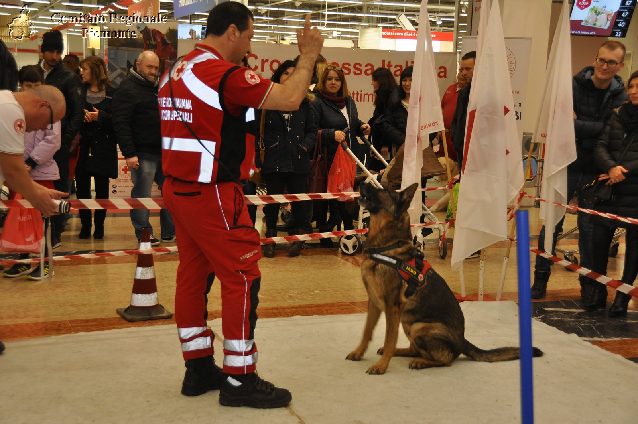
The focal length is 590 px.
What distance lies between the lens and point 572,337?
13.7 feet

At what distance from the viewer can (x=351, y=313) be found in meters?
4.64

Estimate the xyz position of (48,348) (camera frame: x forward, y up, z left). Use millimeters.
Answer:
(3684, -854, 1696)

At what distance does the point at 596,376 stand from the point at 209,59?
2861 mm

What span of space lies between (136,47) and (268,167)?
3.71 metres

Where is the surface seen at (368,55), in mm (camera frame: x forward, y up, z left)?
(9312, 2473, -786)

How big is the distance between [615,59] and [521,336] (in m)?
4.25

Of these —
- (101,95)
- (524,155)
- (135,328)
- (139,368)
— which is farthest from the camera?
(524,155)

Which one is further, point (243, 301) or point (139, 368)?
point (139, 368)

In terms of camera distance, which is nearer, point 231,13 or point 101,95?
point 231,13

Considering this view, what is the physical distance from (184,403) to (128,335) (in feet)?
3.86

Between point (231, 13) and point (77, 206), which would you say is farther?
point (77, 206)

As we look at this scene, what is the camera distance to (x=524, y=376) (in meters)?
1.65

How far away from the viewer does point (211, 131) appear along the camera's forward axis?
8.80ft

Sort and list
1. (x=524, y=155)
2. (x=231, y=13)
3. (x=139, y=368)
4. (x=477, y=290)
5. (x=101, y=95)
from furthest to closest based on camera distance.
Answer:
(x=524, y=155) → (x=101, y=95) → (x=477, y=290) → (x=139, y=368) → (x=231, y=13)

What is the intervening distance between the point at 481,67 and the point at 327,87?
2442 millimetres

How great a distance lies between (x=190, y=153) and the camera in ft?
8.86

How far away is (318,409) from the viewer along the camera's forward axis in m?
2.94

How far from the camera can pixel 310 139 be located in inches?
257

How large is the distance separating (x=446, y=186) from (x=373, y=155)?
1327 mm

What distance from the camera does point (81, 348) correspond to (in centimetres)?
370

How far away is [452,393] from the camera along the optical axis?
321 centimetres

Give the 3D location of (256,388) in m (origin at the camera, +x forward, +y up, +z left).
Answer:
(2.92, -0.87, 0.31)
